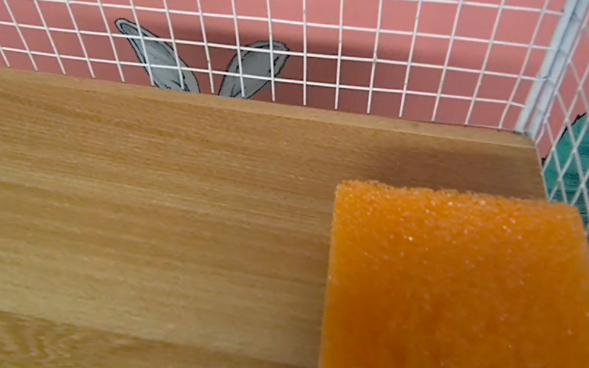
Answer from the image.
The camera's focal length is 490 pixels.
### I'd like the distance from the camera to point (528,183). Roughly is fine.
17 centimetres.

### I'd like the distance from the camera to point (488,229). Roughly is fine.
13 centimetres.

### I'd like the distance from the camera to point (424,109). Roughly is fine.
47 centimetres.

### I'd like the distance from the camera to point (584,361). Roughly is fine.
11 centimetres.

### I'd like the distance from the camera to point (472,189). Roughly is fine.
17 centimetres.

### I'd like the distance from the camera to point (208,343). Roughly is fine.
14 centimetres.

